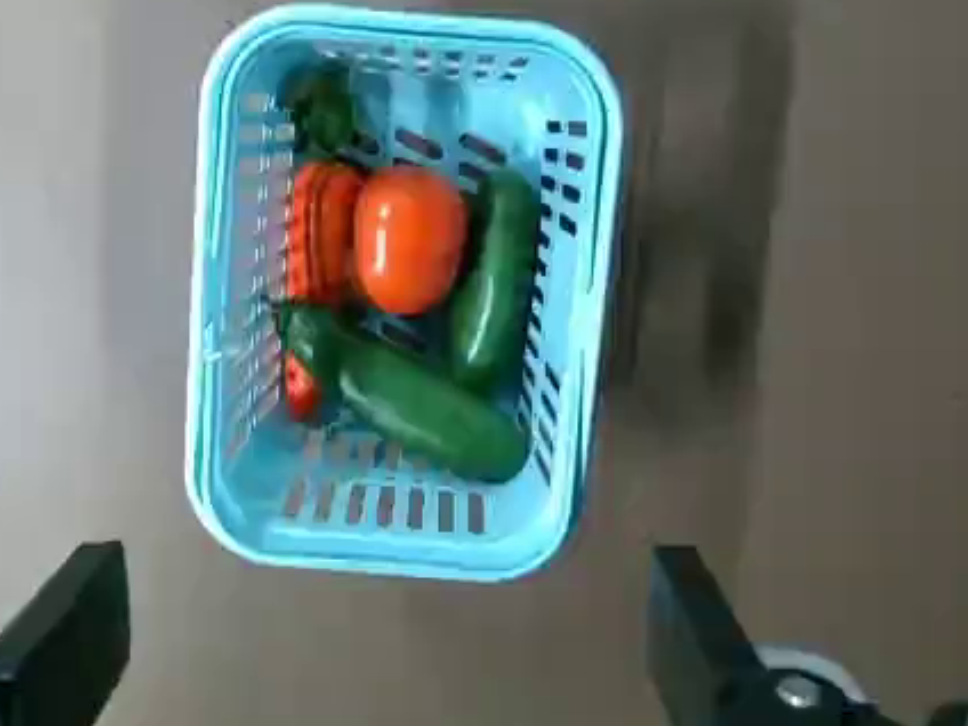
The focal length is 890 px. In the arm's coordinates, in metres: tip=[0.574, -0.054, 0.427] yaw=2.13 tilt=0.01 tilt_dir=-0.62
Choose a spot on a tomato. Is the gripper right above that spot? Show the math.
Tomato: at (407, 240)
Going straight down, the gripper lands at: (434, 266)
Error right in the image: about -0.014 m
Error up in the image: about 0.015 m
Image right, in the arm's axes = (cos(yaw), sin(yaw)) = (cos(2.13), sin(2.13)) = (-0.531, 0.848)
Image up, in the arm's axes = (-sin(yaw), cos(yaw)) = (-0.848, -0.531)
Move = error right * image right + error up * image up = -0.014 * (-0.531, 0.848) + 0.015 * (-0.848, -0.531) = (-0.005, -0.020) m
Target = tip + move = (0.574, -0.054) + (-0.005, -0.020) = (0.569, -0.074) m
Length of the move = sqrt((-0.005)^2 + (-0.020)^2) = 0.021 m
Lined up (within 0.02 m)? 0.021 >= 0.02, so no
